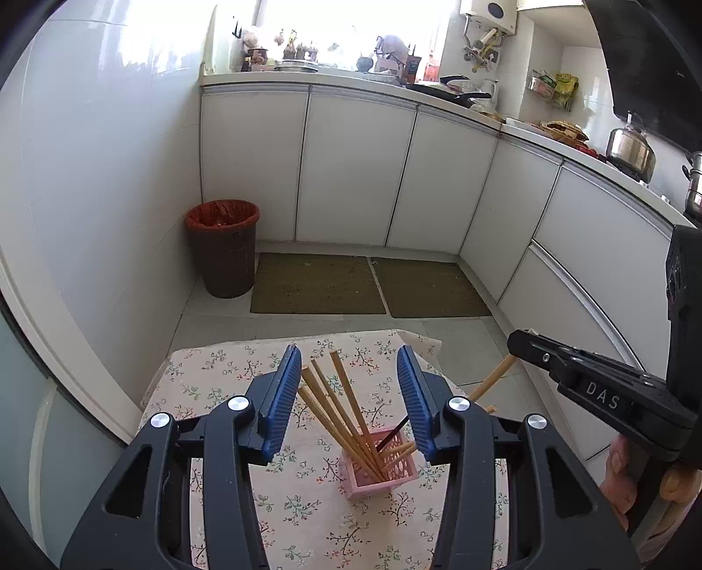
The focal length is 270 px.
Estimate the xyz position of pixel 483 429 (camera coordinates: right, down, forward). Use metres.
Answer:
(0.038, 0.040, 0.063)

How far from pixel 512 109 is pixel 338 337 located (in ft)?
5.034

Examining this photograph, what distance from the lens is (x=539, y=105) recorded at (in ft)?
3.199

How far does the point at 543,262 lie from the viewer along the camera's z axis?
761mm

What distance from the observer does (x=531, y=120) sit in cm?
104.2

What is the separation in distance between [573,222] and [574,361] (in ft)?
2.703

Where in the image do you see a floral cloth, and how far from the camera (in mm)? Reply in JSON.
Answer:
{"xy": [220, 386], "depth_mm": 396}

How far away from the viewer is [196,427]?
66 mm

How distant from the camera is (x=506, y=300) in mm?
955

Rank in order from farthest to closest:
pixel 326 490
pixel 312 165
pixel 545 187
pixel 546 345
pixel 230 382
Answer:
pixel 312 165 > pixel 545 187 > pixel 230 382 > pixel 326 490 > pixel 546 345

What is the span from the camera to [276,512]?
0.259 m

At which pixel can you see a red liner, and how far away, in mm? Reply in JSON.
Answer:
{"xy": [223, 213], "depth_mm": 912}

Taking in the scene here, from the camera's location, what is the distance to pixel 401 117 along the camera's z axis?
85.3cm

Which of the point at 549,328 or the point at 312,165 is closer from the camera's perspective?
the point at 549,328

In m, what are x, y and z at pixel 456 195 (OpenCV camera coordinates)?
(0.466, -0.404, 1.090)

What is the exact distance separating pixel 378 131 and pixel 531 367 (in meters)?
1.051

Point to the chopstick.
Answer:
(494, 377)

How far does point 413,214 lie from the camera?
44.58 inches

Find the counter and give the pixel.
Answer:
(596, 166)

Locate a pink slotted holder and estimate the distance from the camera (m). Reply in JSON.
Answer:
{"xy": [378, 468], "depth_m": 0.284}

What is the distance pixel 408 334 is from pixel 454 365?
381mm

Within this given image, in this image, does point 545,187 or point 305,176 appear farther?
point 305,176
